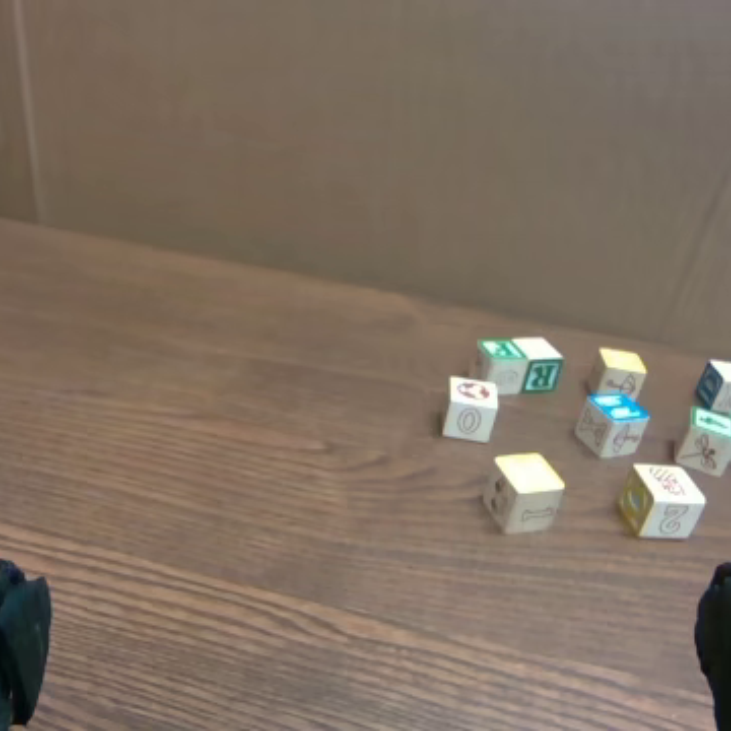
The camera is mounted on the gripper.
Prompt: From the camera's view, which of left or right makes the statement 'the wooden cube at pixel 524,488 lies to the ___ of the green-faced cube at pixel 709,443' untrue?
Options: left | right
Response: right

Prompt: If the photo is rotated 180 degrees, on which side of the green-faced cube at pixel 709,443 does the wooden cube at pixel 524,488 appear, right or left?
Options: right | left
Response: right

